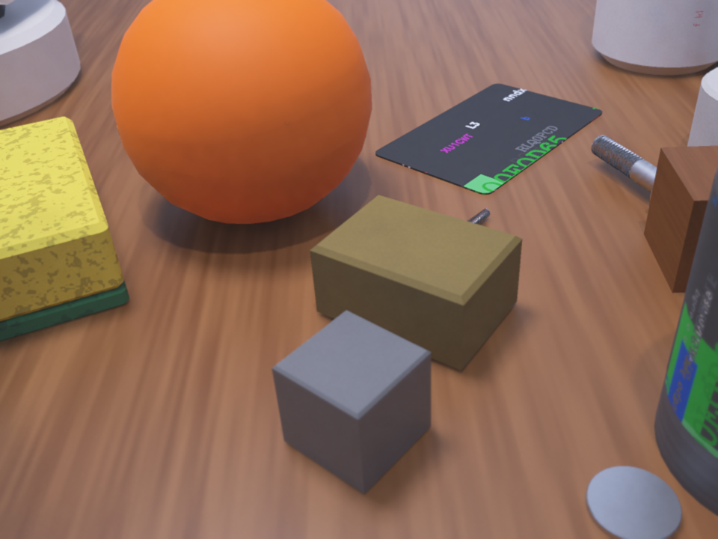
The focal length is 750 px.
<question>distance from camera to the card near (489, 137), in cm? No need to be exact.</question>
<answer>30</answer>
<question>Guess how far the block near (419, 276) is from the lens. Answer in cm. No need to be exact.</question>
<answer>19</answer>
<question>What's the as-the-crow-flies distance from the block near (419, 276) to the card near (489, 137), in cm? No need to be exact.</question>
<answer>13</answer>
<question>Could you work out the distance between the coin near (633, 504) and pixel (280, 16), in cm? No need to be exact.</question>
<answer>16</answer>
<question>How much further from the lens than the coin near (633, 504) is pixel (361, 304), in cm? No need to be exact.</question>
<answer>5</answer>
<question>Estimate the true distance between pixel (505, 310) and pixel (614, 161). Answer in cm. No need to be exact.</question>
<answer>9</answer>
